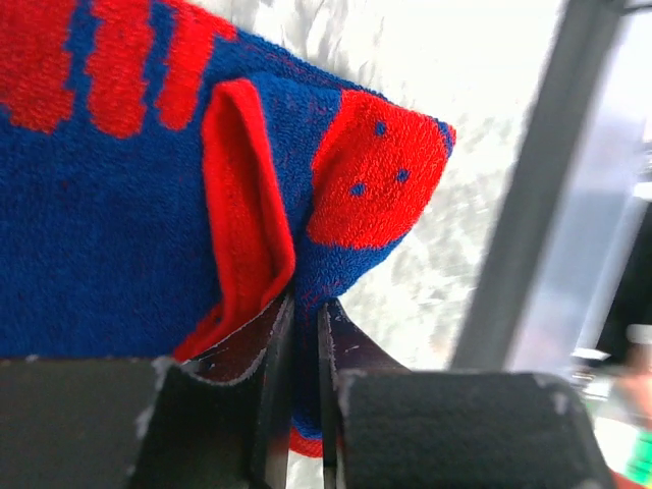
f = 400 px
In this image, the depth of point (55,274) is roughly 4.0 in.
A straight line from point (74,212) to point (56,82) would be 1.2 in long.
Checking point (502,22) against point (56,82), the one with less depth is point (56,82).
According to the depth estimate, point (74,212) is 3.9 in from the camera.
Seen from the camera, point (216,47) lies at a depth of 4.1 in.
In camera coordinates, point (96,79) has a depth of 3.6 in.
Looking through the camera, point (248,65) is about 4.4 in away.
